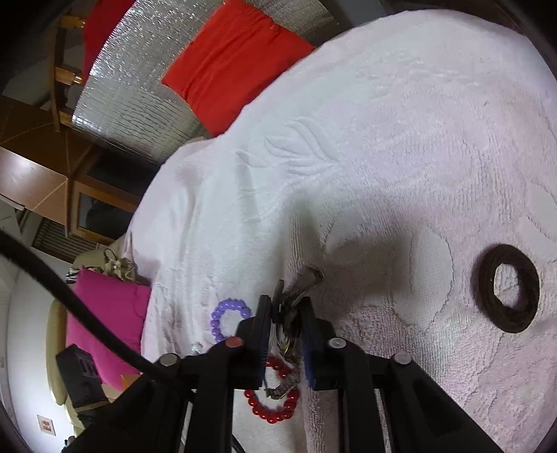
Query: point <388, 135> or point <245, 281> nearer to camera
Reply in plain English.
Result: Closer: point <388, 135>
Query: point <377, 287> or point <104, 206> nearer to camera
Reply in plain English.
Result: Closer: point <377, 287>
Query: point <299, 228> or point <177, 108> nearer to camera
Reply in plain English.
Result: Closer: point <299, 228>
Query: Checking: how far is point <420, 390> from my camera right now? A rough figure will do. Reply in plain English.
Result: It's roughly 49 mm from the lens.
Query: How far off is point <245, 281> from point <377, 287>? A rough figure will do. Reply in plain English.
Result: I get 125 mm.
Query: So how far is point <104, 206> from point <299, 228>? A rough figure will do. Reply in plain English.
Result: Around 988 mm, point to point.
